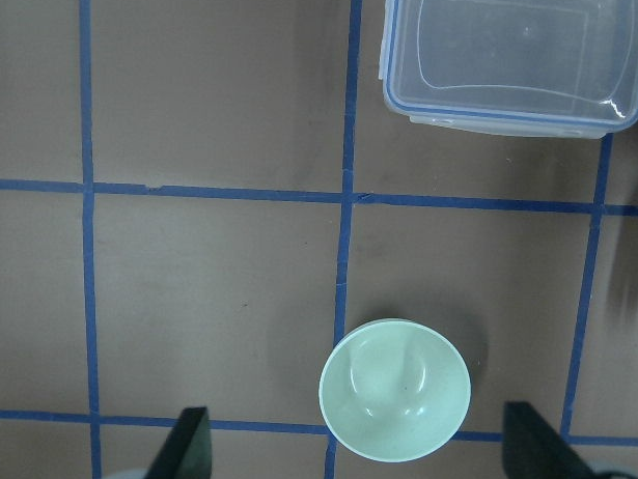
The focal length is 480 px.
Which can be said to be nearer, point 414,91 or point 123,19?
point 414,91

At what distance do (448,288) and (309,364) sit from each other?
157mm

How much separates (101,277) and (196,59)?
0.747 feet

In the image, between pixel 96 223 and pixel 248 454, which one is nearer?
pixel 96 223

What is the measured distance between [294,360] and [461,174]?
0.798ft

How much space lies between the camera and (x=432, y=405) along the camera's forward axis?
46.6cm

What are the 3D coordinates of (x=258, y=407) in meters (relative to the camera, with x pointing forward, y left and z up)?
(0.493, 0.062, -0.173)

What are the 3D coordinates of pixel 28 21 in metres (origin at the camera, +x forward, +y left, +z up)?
(0.435, 0.264, 0.199)

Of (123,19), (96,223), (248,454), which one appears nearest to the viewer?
(123,19)

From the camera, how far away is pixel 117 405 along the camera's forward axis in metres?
0.494

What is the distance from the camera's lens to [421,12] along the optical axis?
0.381m

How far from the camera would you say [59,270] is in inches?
18.54

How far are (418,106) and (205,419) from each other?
11.76 inches

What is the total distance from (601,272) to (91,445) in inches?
21.40

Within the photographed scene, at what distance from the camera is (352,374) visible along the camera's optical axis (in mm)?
479

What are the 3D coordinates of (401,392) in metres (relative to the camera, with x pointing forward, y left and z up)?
(0.483, -0.083, -0.154)

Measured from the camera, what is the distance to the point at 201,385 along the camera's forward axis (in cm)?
48.9

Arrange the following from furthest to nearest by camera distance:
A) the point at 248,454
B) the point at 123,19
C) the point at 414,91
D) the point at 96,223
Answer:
the point at 248,454 → the point at 96,223 → the point at 123,19 → the point at 414,91

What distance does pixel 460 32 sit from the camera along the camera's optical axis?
387 mm

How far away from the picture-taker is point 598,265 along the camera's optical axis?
1.527 feet

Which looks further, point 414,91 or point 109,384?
point 109,384

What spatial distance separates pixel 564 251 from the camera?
46.4 cm

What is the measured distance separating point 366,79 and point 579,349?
337 millimetres
